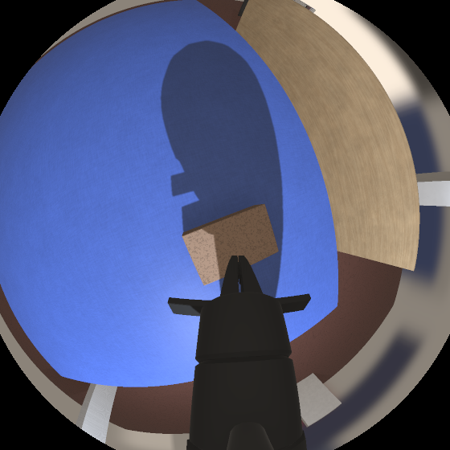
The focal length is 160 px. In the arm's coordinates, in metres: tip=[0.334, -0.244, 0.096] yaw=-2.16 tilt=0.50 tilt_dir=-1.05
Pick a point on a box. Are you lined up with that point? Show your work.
Box: at (230, 241)
Going straight down, the gripper lands at: (229, 252)
Gap right in the picture ≈ 0.002 m
Gap up in the picture ≈ 0.013 m
Picture right, in the arm's axes = (cos(yaw), sin(yaw)) = (cos(-2.16), sin(-2.16)) = (-0.556, -0.831)
Picture up, in the arm's axes = (-sin(yaw), cos(yaw)) = (0.831, -0.556)
Move = gap right · picture right + gap up · picture up = 0.002 · (-0.556, -0.831) + 0.013 · (0.831, -0.556) = (0.010, -0.009) m
Goal = tip + move = (0.334, -0.244) + (0.010, -0.009) = (0.344, -0.253) m
Distance to move = √(0.010² + (-0.009)²) = 0.013 m
Lined up (within 0.02 m)? 0.013 < 0.02, so yes
